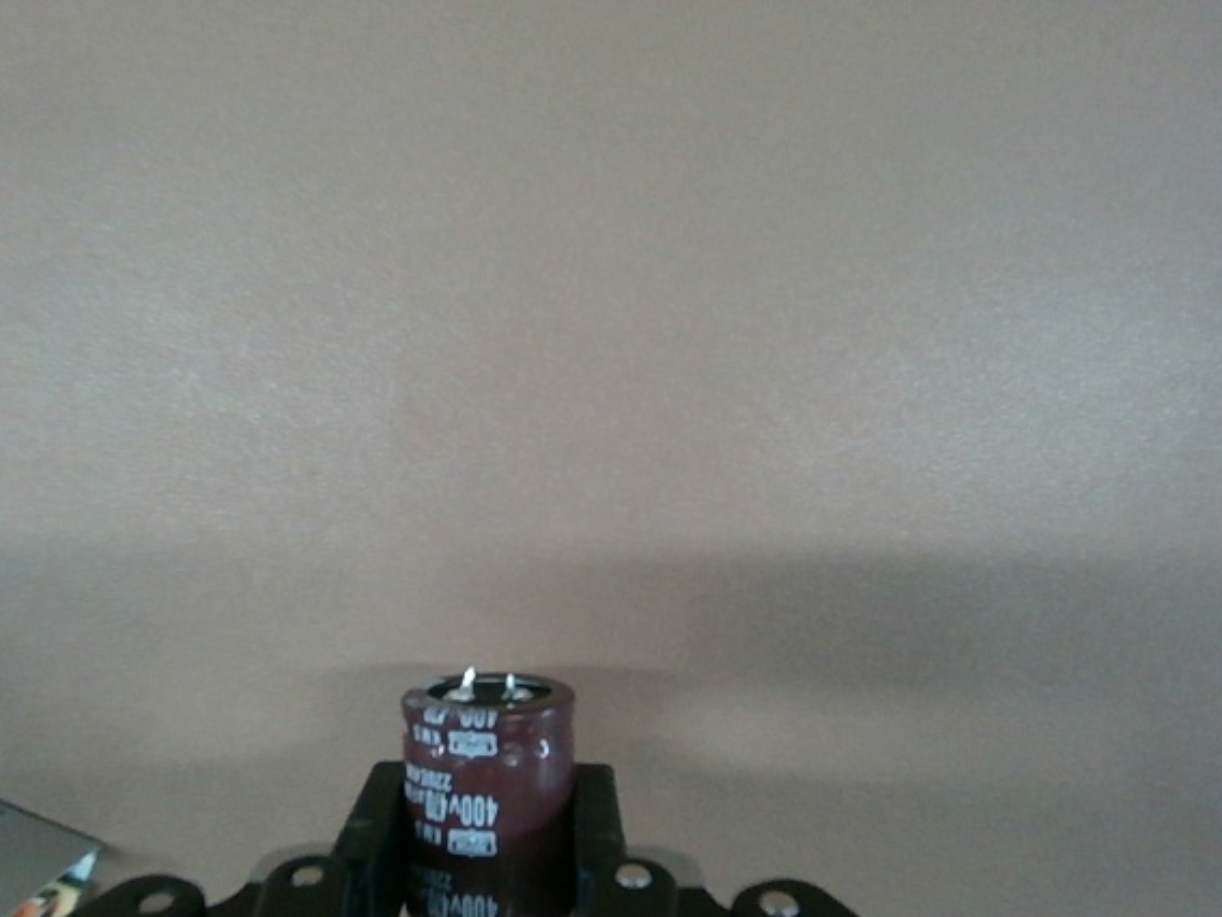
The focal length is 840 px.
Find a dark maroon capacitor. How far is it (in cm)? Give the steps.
Position in the image: (489, 756)
Opposite edges: (411, 827), (571, 827)
Apparent size = 571 - 411 = 160 px
Real size ~ 2.6 cm
Distance from the camera = focal length * real size / apparent size = 840 * 2.6 / 160 = 13.7 cm
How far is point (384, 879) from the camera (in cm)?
13.3
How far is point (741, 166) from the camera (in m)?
0.187
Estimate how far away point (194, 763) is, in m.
0.193
